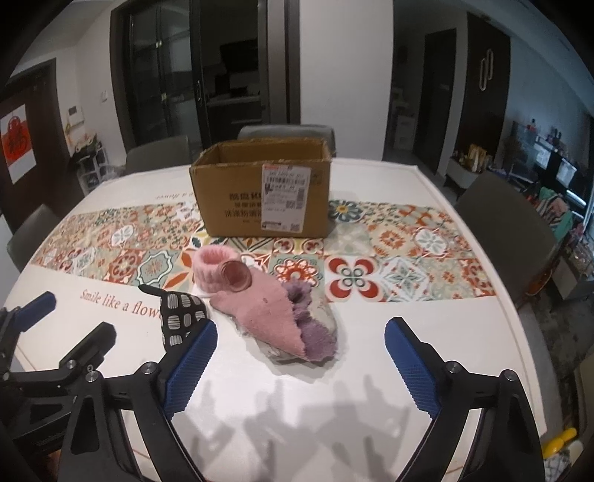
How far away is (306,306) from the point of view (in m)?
0.271

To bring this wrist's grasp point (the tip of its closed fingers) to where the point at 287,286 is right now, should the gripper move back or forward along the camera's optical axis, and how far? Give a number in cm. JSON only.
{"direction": "forward", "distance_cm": 13.6}

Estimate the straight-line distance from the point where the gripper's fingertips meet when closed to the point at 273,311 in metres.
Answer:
0.121

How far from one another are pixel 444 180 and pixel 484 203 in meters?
2.296

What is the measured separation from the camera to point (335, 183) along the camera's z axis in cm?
59.7

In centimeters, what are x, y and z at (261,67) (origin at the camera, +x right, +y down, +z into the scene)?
(-28.7, -139.5, 125.1)

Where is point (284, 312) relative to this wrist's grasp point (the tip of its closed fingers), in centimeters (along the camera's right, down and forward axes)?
(-1.9, 2.5, 11.6)

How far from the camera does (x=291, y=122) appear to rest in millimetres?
1360

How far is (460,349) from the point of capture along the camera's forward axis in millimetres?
249

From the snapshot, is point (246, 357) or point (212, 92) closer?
point (246, 357)

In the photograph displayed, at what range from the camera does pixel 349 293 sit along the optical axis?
1.090 feet

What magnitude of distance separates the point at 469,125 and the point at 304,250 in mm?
2675

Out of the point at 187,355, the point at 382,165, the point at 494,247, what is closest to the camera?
the point at 187,355

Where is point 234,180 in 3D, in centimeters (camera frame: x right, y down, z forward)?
(-10.5, -12.0, 34.0)

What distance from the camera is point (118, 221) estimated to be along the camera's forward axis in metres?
0.505

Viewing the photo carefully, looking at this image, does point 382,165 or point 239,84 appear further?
point 239,84

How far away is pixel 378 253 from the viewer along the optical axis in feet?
1.293

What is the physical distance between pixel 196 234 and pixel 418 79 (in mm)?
3807

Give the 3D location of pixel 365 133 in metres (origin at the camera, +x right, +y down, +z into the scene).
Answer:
(0.446, -0.839, 1.365)

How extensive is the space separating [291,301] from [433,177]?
293.4cm

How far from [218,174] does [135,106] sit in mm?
1972

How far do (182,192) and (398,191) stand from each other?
0.617 meters

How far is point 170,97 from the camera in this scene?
1.272 meters

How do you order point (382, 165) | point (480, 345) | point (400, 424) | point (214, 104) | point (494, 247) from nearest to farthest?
1. point (400, 424)
2. point (480, 345)
3. point (494, 247)
4. point (382, 165)
5. point (214, 104)

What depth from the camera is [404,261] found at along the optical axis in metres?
0.378

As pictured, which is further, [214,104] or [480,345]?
[214,104]

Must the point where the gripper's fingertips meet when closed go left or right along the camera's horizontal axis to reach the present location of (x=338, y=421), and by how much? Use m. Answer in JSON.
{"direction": "right", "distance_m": 0.041}
